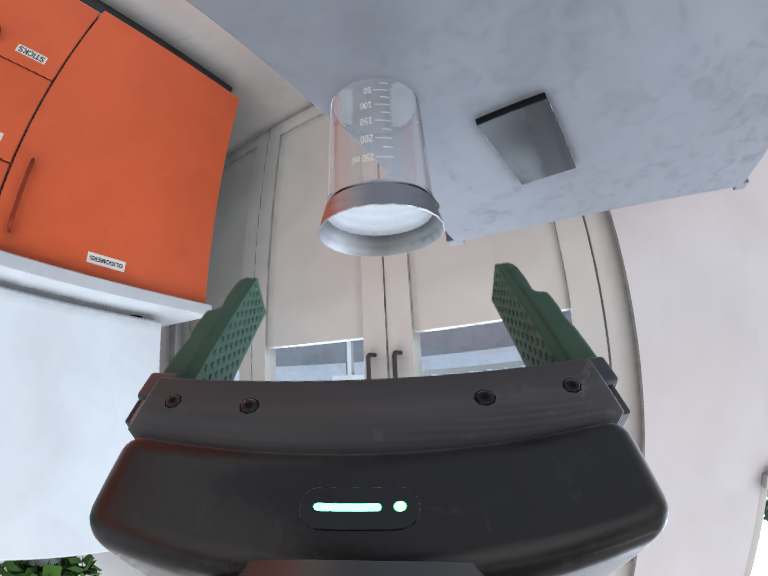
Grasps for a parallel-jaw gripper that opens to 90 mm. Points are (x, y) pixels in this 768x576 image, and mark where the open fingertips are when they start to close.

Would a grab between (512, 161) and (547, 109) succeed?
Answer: No

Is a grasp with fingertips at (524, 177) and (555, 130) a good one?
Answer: No

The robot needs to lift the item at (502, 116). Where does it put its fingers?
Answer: [[491, 158], [573, 129]]

